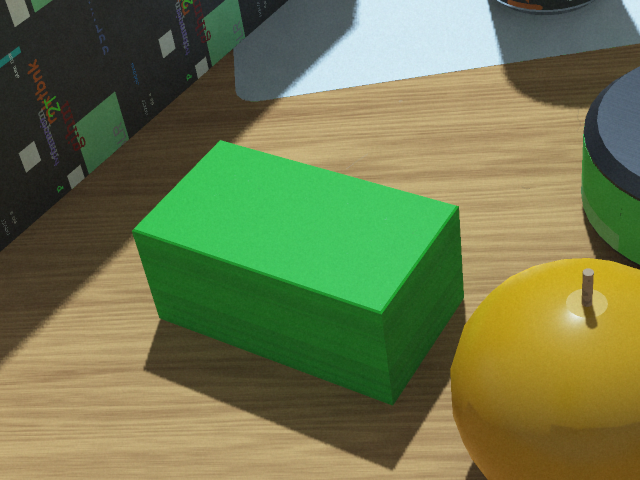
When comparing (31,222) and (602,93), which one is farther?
(31,222)

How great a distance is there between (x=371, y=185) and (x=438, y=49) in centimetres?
13.9

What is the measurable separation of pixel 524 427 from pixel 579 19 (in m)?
0.253

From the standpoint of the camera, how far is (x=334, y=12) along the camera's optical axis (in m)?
0.497

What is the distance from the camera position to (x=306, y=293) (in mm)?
318

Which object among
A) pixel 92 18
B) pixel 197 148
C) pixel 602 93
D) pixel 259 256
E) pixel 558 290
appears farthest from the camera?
pixel 197 148

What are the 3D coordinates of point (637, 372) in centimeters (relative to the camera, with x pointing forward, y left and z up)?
(25.8, -7.2, -3.0)

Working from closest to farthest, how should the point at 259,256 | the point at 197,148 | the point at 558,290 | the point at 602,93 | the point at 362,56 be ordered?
the point at 558,290
the point at 259,256
the point at 602,93
the point at 197,148
the point at 362,56

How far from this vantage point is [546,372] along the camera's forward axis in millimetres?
262

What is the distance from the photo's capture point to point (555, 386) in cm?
26.0

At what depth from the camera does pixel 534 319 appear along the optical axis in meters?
0.270

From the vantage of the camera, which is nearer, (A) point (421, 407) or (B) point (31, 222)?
(A) point (421, 407)

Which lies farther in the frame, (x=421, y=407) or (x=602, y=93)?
(x=602, y=93)

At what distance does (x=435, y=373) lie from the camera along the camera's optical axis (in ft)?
1.114

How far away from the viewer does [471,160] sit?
411 millimetres

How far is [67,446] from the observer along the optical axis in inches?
13.24

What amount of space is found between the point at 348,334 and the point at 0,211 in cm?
14.8

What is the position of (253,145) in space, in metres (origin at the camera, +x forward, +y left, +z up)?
(0.434, 0.025, 0.036)

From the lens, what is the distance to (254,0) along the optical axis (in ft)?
1.598

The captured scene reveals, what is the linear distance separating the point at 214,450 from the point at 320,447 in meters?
0.031

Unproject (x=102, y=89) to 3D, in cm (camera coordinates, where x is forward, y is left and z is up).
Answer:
(42.4, 8.1, 5.6)

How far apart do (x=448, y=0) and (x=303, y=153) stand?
115mm

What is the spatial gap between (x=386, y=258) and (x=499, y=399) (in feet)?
0.220
